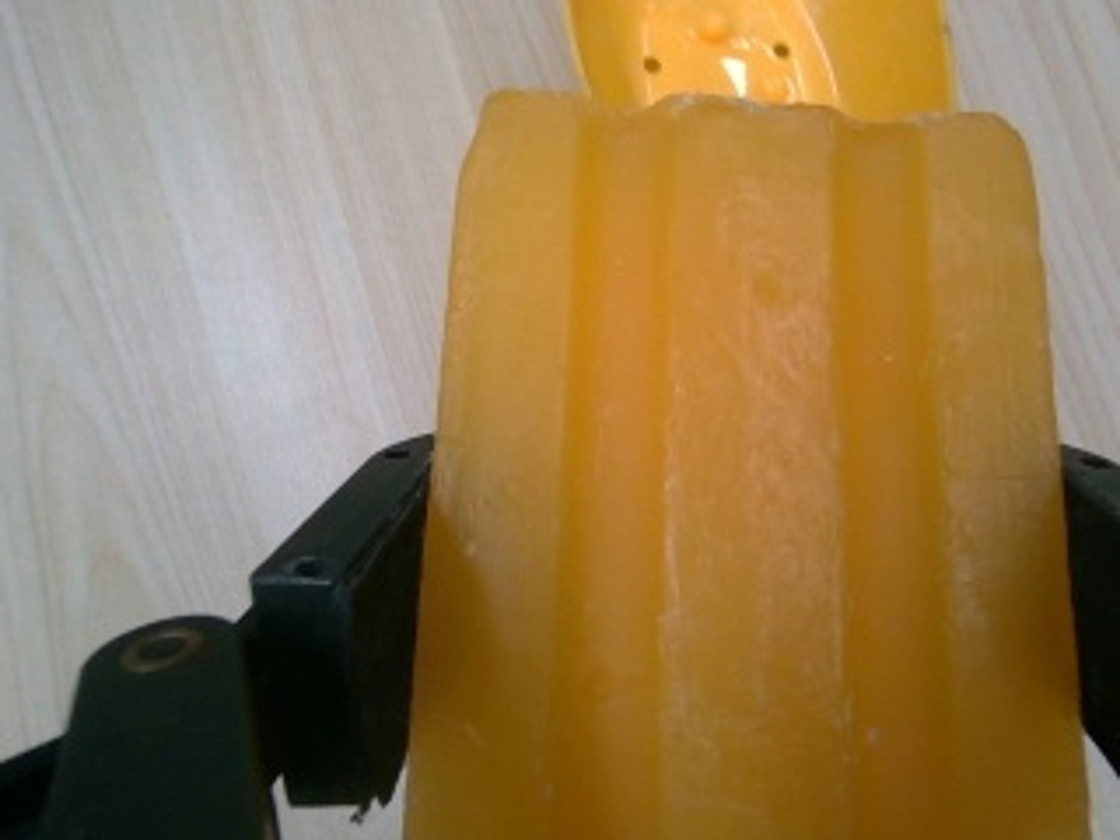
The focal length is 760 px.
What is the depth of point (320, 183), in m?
0.20
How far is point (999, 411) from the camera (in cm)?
7.7
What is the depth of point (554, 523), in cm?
7.5
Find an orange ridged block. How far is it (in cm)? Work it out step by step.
Pixel: (747, 652)
Edge pixels: (435, 467), (1055, 467)
Size in the image = 1055 - 435 = 620 px
Actual size ~ 6.3 cm
Depth = focal length * actual size / size in the image = 760 * 6.3 / 620 = 7.7 cm
